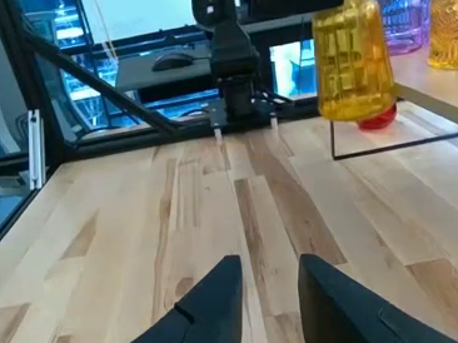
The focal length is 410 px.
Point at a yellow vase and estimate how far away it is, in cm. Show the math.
Pixel: (353, 61)
Edges: (316, 52), (386, 45)
Apparent size = √((386 − 316)² + (52 − 45)²) = 70 px
Physical size ≈ 5.6 cm
Distance from the camera = focal length × physical size / apparent size = 410 × 5.6 / 70 = 32.8 cm
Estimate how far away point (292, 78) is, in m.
1.178
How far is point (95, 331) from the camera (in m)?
0.353
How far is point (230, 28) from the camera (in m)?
0.692
